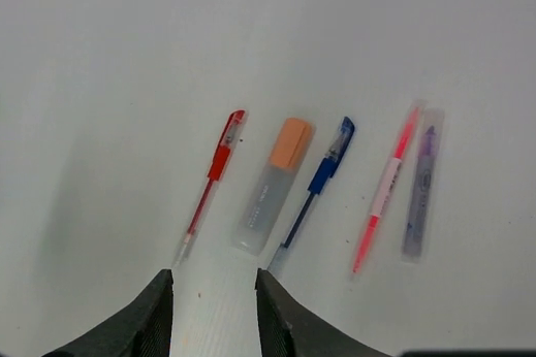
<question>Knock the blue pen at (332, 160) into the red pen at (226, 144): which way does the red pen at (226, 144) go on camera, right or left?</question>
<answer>Left.</answer>
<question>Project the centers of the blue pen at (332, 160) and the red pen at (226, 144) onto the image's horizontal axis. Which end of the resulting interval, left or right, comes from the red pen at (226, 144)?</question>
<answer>Left.</answer>
